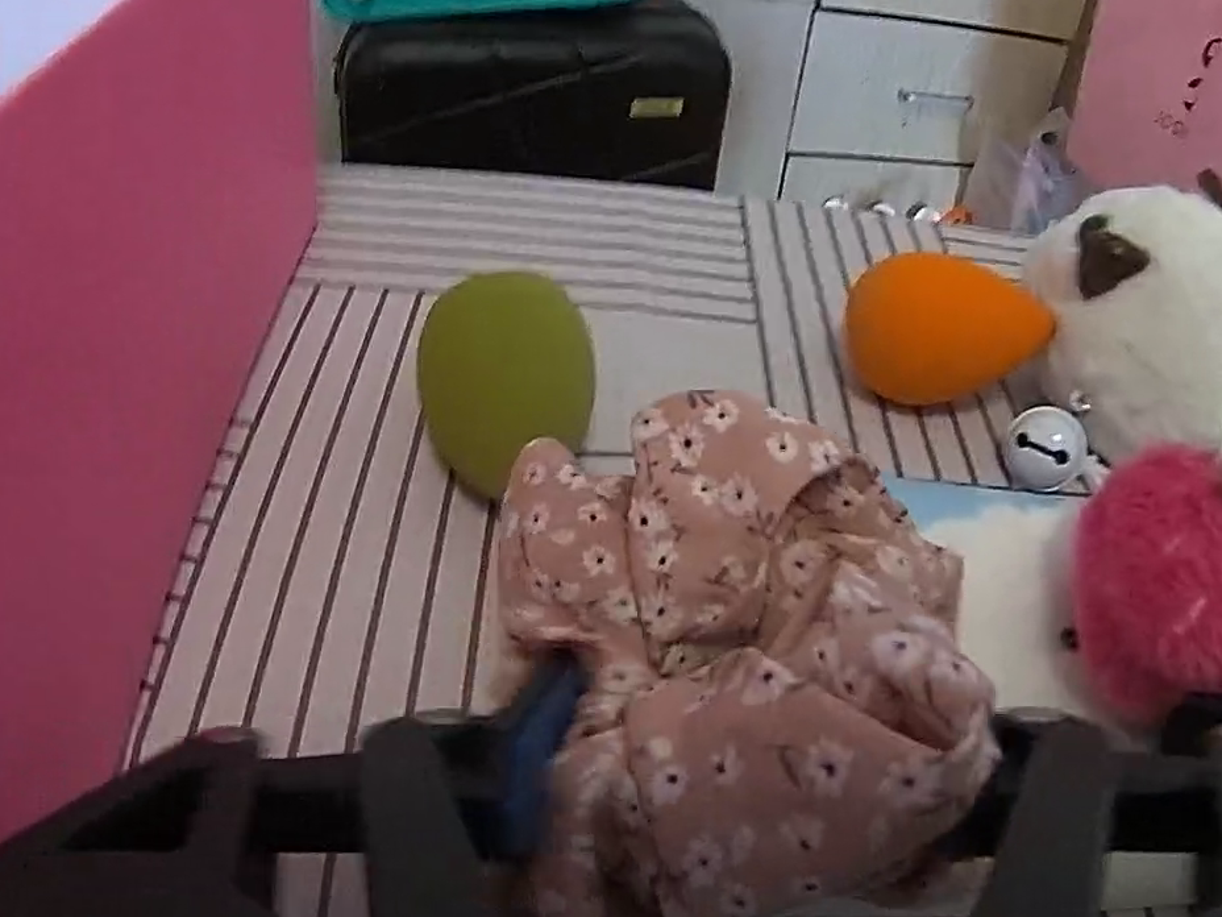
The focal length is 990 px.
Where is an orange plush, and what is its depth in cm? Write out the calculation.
Location: (936, 330)
Opposite edges: (848, 353), (1029, 292)
Size in pixels = √((1029 - 848)² + (353 - 292)²) = 191 px
Physical size ≈ 4.8 cm
Distance from the camera = focal length × physical size / size in pixels = 990 × 4.8 / 191 = 24.9 cm
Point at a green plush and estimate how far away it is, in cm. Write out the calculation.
Location: (506, 365)
Opposite edges: (420, 399), (593, 366)
Size in pixels = √((593 - 420)² + (399 - 366)²) = 176 px
Physical size ≈ 3.7 cm
Distance from the camera = focal length × physical size / size in pixels = 990 × 3.7 / 176 = 20.8 cm
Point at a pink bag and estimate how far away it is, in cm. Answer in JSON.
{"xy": [1208, 67], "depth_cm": 74.0}
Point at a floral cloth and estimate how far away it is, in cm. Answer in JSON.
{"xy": [784, 722], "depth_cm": 10.0}
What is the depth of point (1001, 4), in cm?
101.9
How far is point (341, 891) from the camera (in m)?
0.14
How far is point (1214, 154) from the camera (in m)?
0.73
